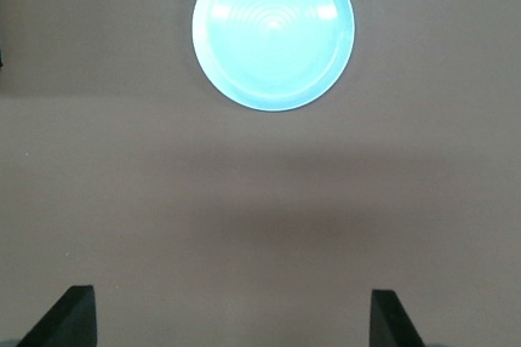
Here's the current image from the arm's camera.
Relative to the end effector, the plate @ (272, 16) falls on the right.
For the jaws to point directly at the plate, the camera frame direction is up.
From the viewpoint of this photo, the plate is 21.6 inches away.
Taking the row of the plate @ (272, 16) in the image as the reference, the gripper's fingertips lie below it.
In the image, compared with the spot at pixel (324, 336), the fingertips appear higher.
